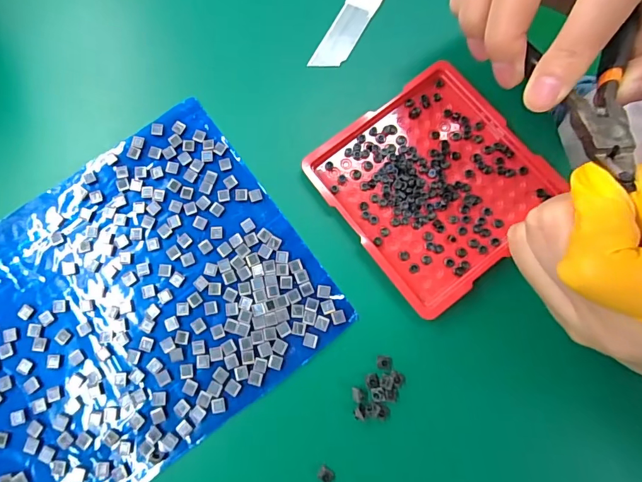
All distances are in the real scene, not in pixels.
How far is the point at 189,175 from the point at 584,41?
0.584ft

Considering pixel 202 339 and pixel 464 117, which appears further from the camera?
pixel 464 117

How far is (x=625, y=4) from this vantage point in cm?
13.9

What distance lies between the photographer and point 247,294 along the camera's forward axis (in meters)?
0.21

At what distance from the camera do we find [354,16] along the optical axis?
0.774ft

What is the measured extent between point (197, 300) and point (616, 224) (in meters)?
0.17

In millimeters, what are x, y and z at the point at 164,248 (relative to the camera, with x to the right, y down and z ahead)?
(-81, 3, 209)

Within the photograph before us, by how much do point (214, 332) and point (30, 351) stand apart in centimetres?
9.1

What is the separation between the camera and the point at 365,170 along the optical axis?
0.725ft

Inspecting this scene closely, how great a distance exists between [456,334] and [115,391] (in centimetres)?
17.0

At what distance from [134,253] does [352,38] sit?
0.561 ft

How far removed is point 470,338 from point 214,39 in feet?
1.83

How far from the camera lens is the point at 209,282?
0.21 meters

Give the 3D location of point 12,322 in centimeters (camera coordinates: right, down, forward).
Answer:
(-15.5, 4.0, 19.9)

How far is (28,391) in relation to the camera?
0.20 meters

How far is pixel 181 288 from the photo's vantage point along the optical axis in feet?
0.68

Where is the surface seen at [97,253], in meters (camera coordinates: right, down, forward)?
(-0.117, 0.006, 0.207)

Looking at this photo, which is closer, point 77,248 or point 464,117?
point 77,248

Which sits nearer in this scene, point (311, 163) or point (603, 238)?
point (603, 238)

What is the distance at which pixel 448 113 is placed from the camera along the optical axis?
0.23 metres

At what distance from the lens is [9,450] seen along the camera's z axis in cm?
19.2
